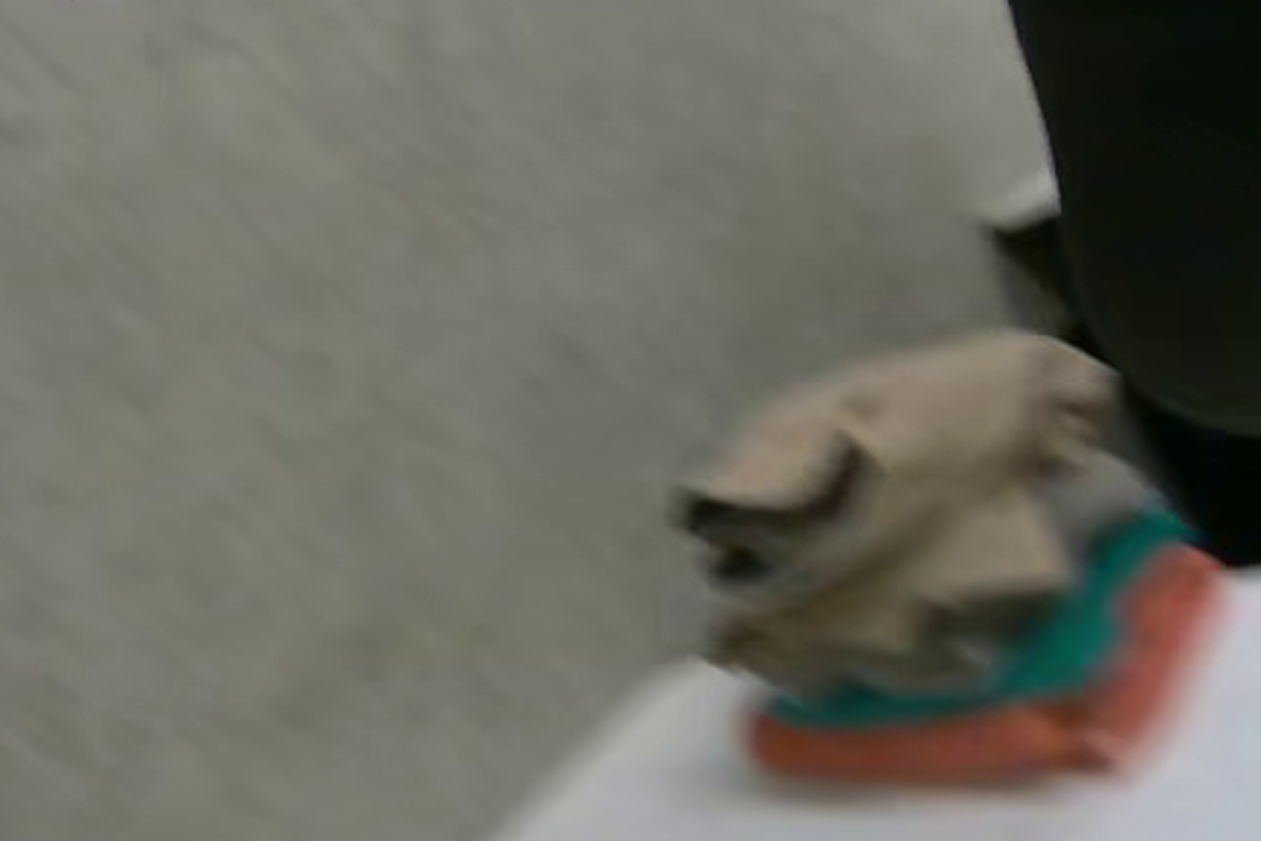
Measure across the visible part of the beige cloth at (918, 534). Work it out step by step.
Physical size ~ 16.3 cm
Endpoints: (879, 361), (953, 685)
Size in pixels = sqrt((953 - 879)**2 + (685 - 361)**2) = 332 px
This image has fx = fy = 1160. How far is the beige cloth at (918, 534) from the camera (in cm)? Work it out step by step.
Depth = focal length * physical size / size in pixels = 1160 * 16.3 / 332 = 57.0 cm
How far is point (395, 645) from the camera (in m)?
0.790
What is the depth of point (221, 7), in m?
0.875
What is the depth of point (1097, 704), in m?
0.547
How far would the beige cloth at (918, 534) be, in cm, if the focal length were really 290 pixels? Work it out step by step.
Depth = focal length * physical size / size in pixels = 290 * 16.3 / 332 = 14.2 cm
